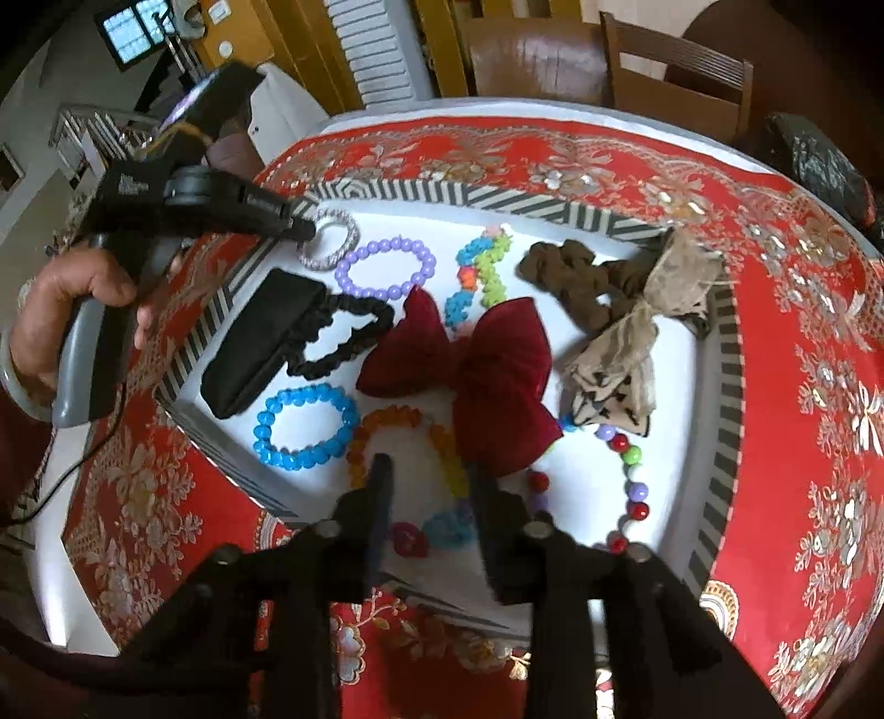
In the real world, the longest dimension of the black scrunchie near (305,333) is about 7.1 cm.
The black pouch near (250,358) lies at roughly 18.6 cm from the camera.
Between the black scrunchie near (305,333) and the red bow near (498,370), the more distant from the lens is the black scrunchie.
